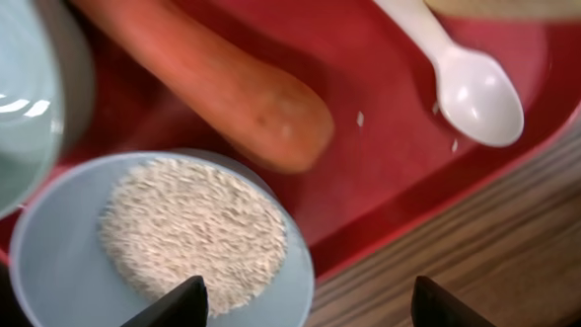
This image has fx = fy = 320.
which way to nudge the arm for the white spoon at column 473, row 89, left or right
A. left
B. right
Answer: B
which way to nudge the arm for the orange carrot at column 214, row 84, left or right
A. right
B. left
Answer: B
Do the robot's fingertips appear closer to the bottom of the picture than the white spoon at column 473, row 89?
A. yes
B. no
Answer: A
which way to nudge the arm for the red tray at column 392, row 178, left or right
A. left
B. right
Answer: B
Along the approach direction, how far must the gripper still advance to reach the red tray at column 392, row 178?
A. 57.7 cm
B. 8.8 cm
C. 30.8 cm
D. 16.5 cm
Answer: B
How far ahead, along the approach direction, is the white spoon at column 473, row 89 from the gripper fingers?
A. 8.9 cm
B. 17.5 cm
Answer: A
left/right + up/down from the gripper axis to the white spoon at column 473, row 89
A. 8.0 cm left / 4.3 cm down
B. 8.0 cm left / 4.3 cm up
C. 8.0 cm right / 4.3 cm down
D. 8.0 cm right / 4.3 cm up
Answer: D
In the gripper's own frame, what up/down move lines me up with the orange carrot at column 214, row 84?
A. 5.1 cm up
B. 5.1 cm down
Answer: A
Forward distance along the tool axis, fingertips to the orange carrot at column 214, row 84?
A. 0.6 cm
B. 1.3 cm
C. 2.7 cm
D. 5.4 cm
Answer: D
